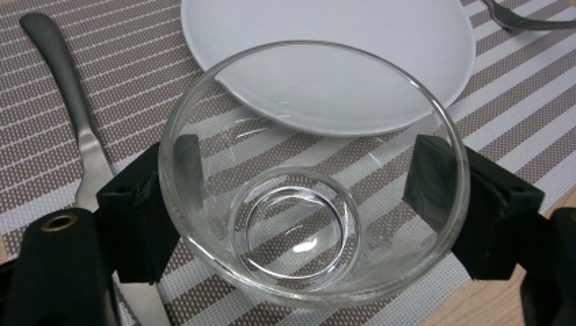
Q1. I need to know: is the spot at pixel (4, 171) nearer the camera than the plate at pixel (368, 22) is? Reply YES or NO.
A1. YES

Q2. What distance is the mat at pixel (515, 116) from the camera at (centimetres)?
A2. ~20.2 cm

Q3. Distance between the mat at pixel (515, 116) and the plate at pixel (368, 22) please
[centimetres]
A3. ~12.3 cm

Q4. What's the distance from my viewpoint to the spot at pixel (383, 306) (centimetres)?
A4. ~14.2 cm

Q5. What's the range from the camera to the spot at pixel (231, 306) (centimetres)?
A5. ~13.6 cm

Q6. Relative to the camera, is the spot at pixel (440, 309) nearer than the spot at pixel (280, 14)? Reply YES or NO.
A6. YES

